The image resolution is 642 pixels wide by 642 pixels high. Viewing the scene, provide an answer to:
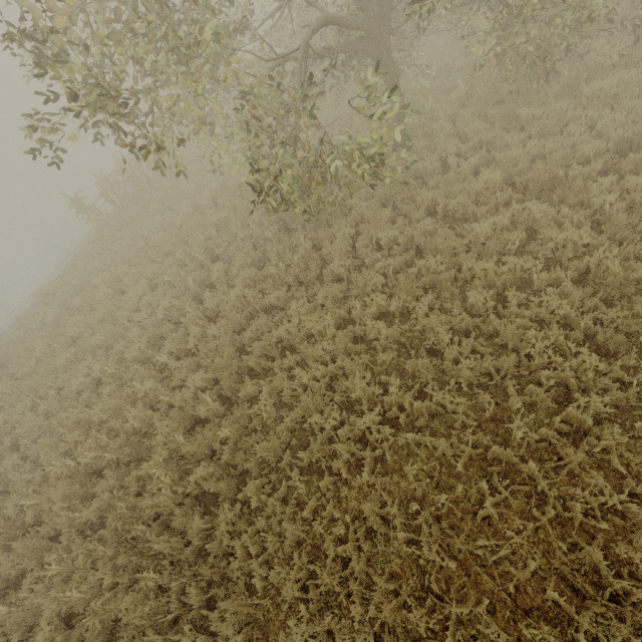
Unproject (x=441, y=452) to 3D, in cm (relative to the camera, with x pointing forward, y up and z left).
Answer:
(476, -196, -179)

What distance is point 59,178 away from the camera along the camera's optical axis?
88.7 ft

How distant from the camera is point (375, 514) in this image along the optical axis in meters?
4.41

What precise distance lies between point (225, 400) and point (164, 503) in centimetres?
206

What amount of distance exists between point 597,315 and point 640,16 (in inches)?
343

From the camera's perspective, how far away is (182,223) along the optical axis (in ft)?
40.0

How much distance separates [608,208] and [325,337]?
5.34m

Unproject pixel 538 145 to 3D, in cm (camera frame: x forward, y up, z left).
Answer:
(712, 388, -482)

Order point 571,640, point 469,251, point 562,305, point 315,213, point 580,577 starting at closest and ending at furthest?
1. point 571,640
2. point 580,577
3. point 562,305
4. point 469,251
5. point 315,213

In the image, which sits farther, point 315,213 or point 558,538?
point 315,213

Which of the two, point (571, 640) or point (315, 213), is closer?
point (571, 640)

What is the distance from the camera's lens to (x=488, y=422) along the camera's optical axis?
15.6 ft

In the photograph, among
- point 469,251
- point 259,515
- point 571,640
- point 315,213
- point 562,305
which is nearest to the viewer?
point 571,640

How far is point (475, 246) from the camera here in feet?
21.4

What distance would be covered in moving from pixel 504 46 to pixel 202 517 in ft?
36.3

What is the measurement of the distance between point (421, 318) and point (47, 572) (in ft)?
25.4

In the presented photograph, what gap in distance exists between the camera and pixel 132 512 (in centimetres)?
566

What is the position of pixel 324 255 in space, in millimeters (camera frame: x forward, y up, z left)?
(7902, 1618, -86)

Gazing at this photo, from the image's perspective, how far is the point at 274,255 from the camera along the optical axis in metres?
8.08

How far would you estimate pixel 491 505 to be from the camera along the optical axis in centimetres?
408

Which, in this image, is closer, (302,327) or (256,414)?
(256,414)

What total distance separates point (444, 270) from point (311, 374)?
3.33m

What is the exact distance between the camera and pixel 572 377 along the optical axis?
459 cm
